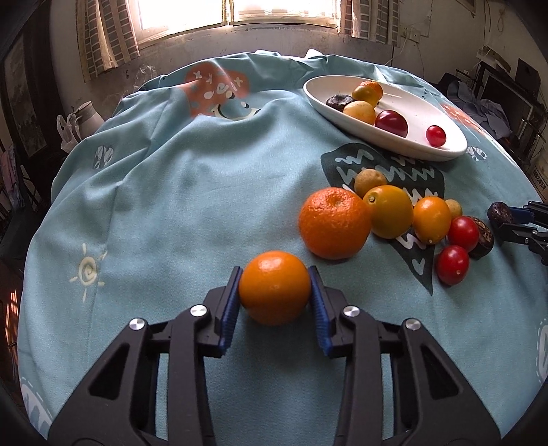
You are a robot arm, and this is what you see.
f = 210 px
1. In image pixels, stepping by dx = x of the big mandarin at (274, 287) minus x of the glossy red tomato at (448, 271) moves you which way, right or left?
left
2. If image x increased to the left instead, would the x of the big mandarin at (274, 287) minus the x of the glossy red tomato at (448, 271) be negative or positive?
positive
